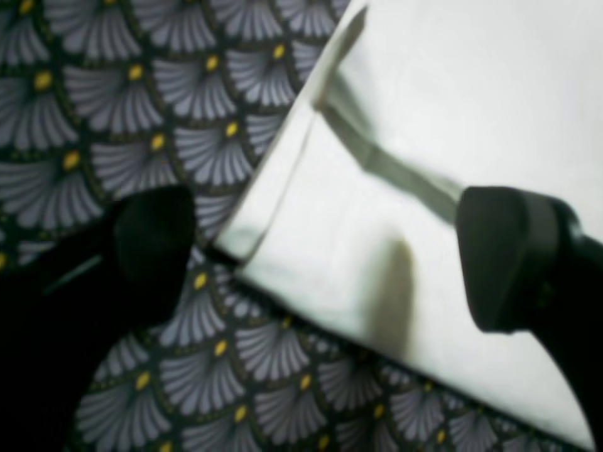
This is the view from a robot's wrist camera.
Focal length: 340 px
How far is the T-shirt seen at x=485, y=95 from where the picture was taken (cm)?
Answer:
18.1 centimetres from the camera.
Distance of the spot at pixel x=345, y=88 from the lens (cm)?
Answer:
Roughly 15.7 centimetres.
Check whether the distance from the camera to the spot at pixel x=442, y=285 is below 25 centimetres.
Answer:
Yes
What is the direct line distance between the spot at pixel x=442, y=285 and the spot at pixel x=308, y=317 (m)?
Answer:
I'd say 0.072 metres.
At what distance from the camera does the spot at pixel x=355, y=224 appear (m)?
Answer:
It's about 0.160 metres away.
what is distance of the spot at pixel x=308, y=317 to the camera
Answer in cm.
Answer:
15.1 centimetres.
